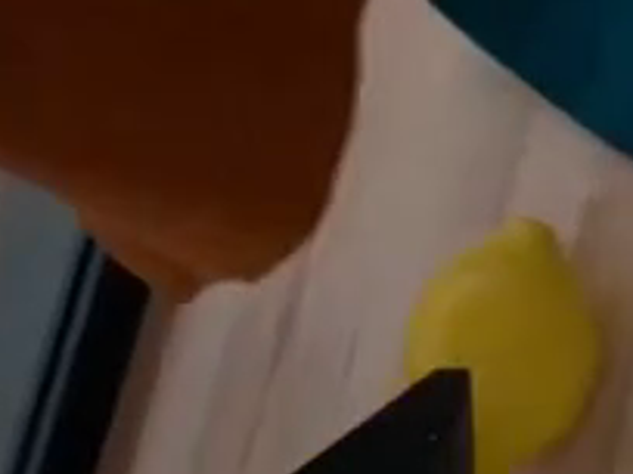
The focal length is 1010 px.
1. Which is at a greater distance from the camera, the lemon at pixel column 507, row 342 or the spot at pixel column 358, row 376?
spot at pixel column 358, row 376
2. What depth would a depth sensor at the camera report for the spot at pixel column 268, row 354 in cm? Number only.
30.9
3. Checking: how far is the spot at pixel column 206, row 320 from my camera right now in cm? Number only.
33.4
4. From the camera, how far is the spot at pixel column 91, row 435 in cm? Number only.
35.0
5. what's the real distance the lemon at pixel column 507, row 342 to the spot at pixel column 268, row 354
I need it in cm. Number only.
11.2
6. Could you estimate how far the spot at pixel column 383, row 289 is from the camera in cm? Number only.
28.3
